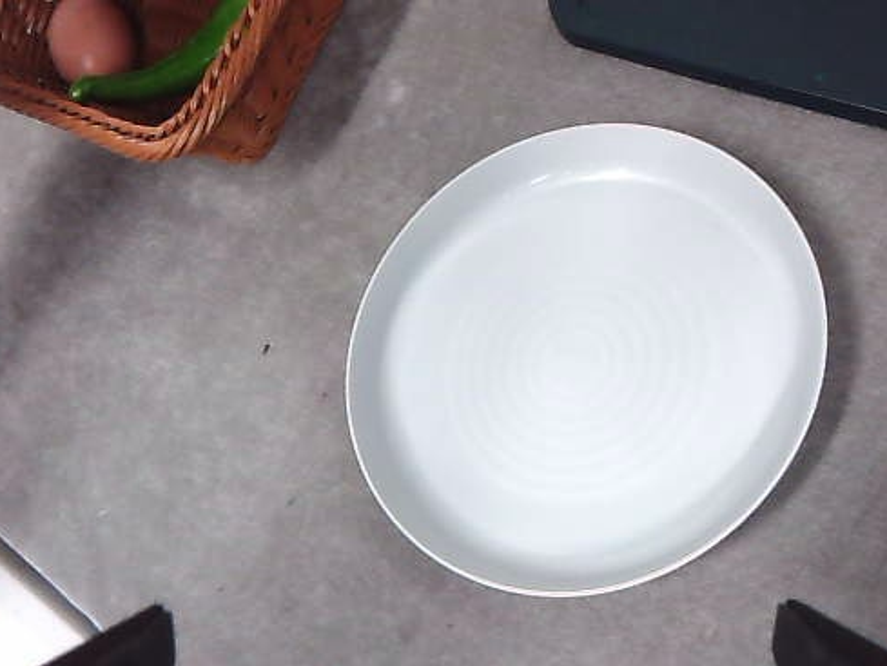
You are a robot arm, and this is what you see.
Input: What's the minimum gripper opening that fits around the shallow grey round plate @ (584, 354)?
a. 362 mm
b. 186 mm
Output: b
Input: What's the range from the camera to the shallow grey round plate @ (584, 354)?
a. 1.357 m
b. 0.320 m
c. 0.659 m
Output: b
